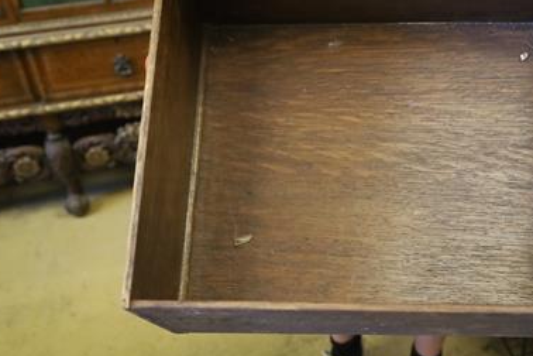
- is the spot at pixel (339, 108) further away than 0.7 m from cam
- yes
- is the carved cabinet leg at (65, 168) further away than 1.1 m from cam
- yes
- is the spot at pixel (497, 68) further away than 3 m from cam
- no
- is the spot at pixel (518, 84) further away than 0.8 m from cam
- yes
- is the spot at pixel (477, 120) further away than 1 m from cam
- yes
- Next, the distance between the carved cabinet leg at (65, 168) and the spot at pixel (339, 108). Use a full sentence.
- Between the carved cabinet leg at (65, 168) and the spot at pixel (339, 108), the distance is 1.10 m.
